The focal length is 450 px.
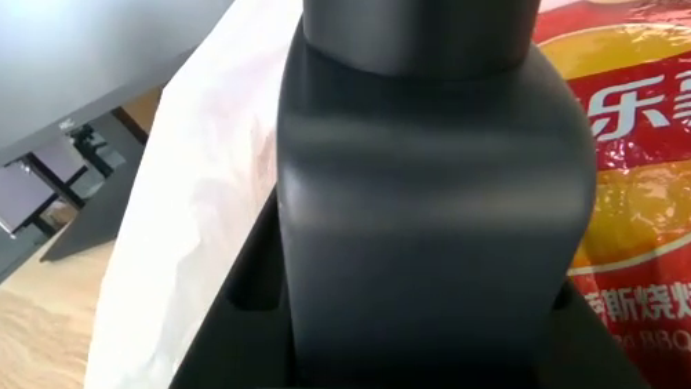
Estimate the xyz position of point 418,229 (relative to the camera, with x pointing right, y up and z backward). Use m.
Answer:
(0.009, -0.004, -0.055)

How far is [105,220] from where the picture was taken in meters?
0.499

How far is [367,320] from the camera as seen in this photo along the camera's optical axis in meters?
0.065

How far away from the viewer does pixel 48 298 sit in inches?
17.18

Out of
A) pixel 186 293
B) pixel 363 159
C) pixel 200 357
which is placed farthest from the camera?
pixel 186 293

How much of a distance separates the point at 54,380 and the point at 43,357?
4.2 cm

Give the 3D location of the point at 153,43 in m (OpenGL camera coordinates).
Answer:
(-0.172, 0.136, -0.407)

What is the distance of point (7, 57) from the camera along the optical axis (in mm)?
440

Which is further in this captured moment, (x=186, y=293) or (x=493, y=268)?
(x=186, y=293)

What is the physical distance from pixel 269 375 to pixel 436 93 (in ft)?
0.159

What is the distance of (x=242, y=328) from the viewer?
7.8 cm

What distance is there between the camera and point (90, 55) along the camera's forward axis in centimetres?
42.1

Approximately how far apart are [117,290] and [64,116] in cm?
39.9

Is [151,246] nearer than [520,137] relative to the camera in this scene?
No

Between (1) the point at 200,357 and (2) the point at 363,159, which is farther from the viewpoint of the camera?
(1) the point at 200,357

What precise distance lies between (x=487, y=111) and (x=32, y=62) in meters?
0.511

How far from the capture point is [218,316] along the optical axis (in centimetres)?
7.9

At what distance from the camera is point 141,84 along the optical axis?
42.6 cm

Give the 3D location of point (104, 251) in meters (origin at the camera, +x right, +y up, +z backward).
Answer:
(-0.241, -0.057, -0.455)

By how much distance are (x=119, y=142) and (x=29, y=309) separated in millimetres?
191

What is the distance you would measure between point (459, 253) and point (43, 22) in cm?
49.0

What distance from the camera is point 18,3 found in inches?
16.21

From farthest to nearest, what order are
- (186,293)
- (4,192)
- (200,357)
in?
(4,192)
(186,293)
(200,357)
